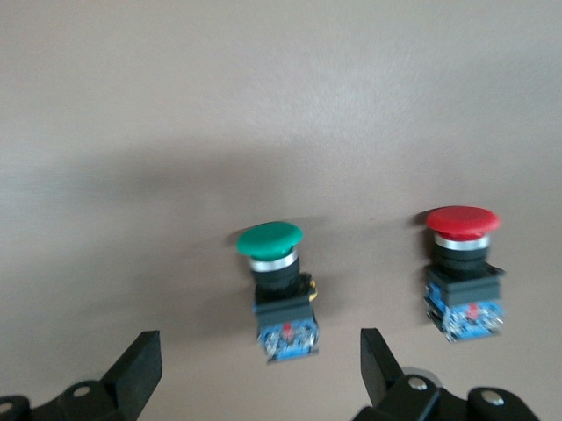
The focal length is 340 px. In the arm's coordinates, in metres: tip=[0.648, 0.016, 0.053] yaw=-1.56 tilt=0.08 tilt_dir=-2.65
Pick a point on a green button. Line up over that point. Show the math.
Green button: at (272, 284)
Spot straight below the gripper: (261, 310)
Error right in the picture: about 0.007 m
Error up in the picture: about 0.014 m
Picture right, in the arm's axes = (cos(yaw), sin(yaw)) = (cos(-1.56), sin(-1.56)) = (0.011, -1.000)
Picture up, in the arm's axes = (-sin(yaw), cos(yaw)) = (1.000, 0.011)
Move = error right * picture right + error up * picture up = 0.007 * (0.011, -1.000) + 0.014 * (1.000, 0.011) = (0.014, -0.007) m
New position = tip + move = (0.648, 0.016) + (0.014, -0.007) = (0.662, 0.009) m
Distance to move = sqrt(0.014^2 + (-0.007)^2) = 0.016 m
Lined up before moving (within 0.02 m)? 0.016 < 0.02, so yes
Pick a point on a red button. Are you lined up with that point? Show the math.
Red button: at (462, 264)
Spot straight below the gripper: (261, 310)
Error right in the picture: about 0.115 m
Error up in the picture: about 0.022 m
Picture right, in the arm's axes = (cos(yaw), sin(yaw)) = (cos(-1.56), sin(-1.56)) = (0.011, -1.000)
Picture up, in the arm's axes = (-sin(yaw), cos(yaw)) = (1.000, 0.011)
Move = error right * picture right + error up * picture up = 0.115 * (0.011, -1.000) + 0.022 * (1.000, 0.011) = (0.023, -0.115) m
New position = tip + move = (0.648, 0.016) + (0.023, -0.115) = (0.671, -0.099) m
Distance to move = sqrt(0.023^2 + (-0.115)^2) = 0.117 m
Lined up (within 0.02 m)? 0.117 >= 0.02, so no
